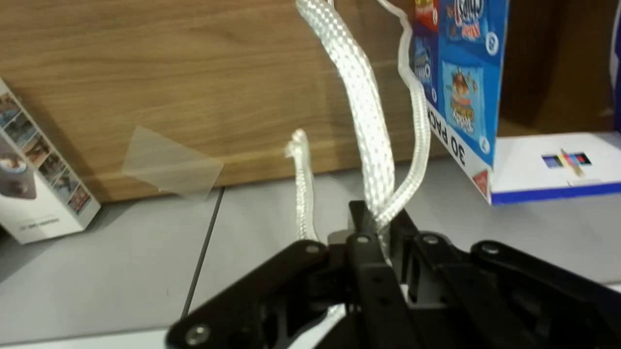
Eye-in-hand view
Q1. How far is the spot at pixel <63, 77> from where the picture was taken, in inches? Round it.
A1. 18 inches or so.

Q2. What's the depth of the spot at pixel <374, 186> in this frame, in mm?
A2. The spot at pixel <374, 186> sits about 149 millimeters away.

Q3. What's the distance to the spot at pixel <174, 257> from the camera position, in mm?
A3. The depth is 509 millimeters.

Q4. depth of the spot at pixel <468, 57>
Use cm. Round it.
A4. That's 29 centimeters.

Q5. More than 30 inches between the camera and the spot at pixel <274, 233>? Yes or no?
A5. no

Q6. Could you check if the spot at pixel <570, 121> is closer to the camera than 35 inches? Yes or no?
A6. yes

